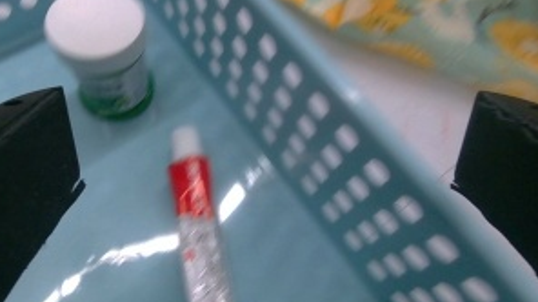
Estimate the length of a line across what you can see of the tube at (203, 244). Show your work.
Real size ≈ 1.7 cm
Edges: (180, 249), (221, 241)
Size in the image = sqrt((221 - 180)^2 + (249 - 241)^2) = 42 px
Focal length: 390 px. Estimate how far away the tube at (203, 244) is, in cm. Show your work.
Depth = focal length * real size / size in the image = 390 * 1.7 / 42 = 15.8 cm
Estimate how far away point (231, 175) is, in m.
0.195
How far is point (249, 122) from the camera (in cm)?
19.4
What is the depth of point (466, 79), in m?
0.210
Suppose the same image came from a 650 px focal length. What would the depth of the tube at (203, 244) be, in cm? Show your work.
Depth = focal length * real size / size in the image = 650 * 1.7 / 42 = 26.3 cm
